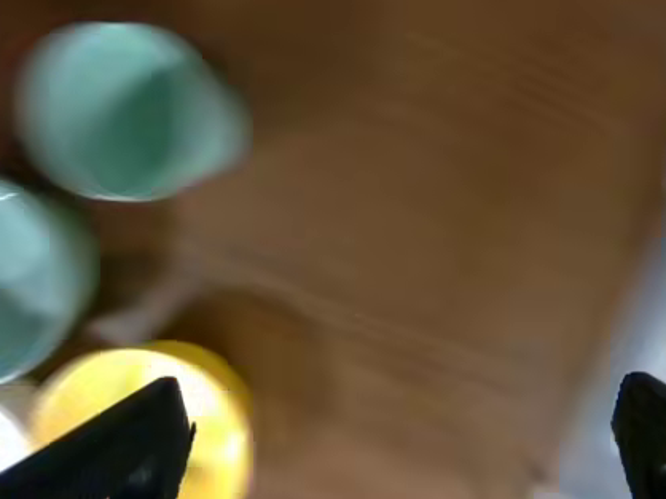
Q: If we moved the yellow bowl @ (113, 372) instead of the camera, which way sideways would it need to go to be horizontally centred in the photo?
A: right
Q: Tell me whether the teal cup @ (131, 120) needs to go down or up in the image to reach the yellow bowl @ (113, 372).
A: down
Q: Quick check: is the teal cup @ (131, 120) on the right side of the gripper?
A: no
